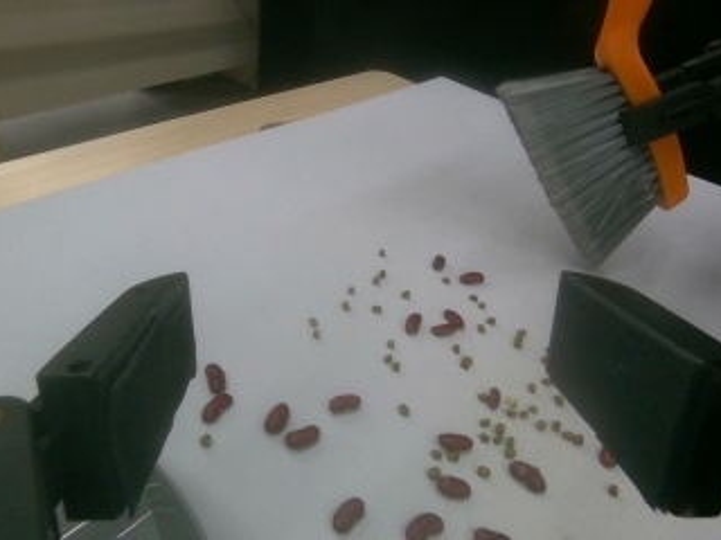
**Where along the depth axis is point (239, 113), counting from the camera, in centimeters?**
52.0 centimeters

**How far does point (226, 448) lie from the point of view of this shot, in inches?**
8.4 inches

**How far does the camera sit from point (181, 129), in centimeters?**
47.5 centimeters

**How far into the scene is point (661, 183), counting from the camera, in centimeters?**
32.4 centimeters

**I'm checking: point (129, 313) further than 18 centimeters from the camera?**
no

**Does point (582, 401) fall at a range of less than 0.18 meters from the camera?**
yes

